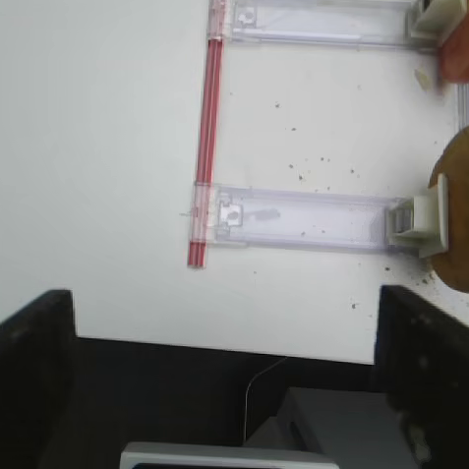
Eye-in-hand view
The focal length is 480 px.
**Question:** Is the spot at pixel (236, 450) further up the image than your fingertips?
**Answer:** No.

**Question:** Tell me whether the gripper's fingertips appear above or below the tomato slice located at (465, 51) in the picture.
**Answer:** The gripper's fingertips appear below the tomato slice located at (465, 51) in the picture.

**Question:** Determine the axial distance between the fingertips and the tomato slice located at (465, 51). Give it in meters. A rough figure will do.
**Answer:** The tomato slice located at (465, 51): 0.19 meters.

